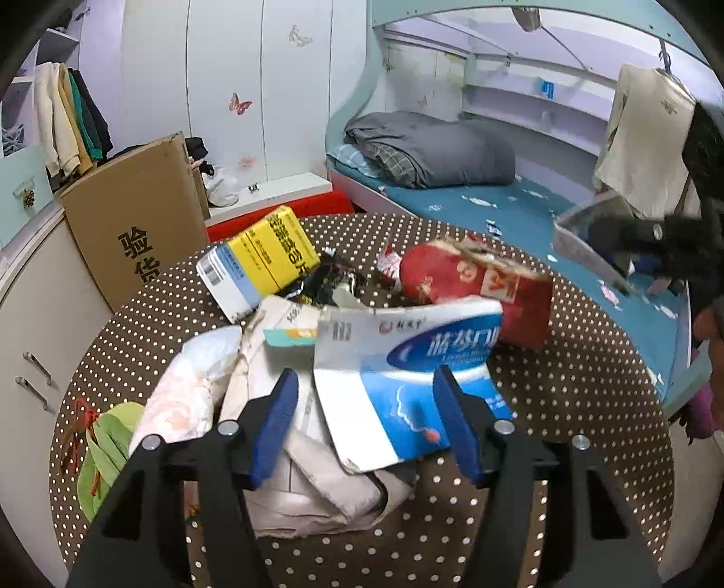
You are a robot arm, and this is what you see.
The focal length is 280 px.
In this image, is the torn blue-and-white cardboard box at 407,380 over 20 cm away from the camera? no
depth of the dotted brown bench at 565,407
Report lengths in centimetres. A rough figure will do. 15 cm
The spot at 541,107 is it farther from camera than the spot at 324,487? yes
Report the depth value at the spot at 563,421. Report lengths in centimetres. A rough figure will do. 14 cm
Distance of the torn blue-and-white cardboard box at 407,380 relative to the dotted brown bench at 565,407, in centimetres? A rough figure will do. 13 cm
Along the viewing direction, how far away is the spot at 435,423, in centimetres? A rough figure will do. 12 cm
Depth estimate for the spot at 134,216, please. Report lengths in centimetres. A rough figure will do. 60 cm
